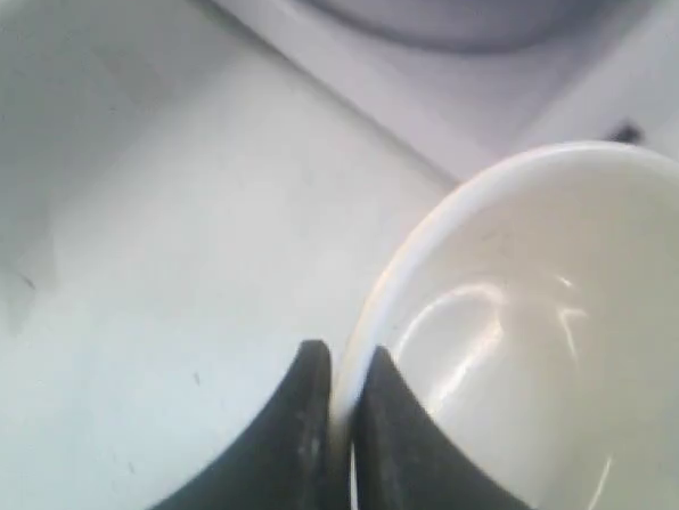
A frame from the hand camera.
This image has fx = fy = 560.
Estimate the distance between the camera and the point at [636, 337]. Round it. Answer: 7 inches
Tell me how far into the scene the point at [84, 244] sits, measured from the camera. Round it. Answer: 10 inches
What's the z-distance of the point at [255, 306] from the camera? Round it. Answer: 10 inches
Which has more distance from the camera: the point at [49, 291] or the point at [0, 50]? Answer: the point at [0, 50]
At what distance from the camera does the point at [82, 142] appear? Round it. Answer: 11 inches
